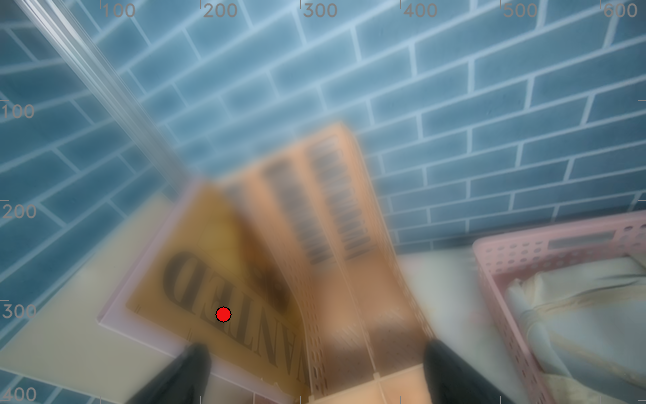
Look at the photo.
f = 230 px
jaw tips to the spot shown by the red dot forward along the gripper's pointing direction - 0.109 m
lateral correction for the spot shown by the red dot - left
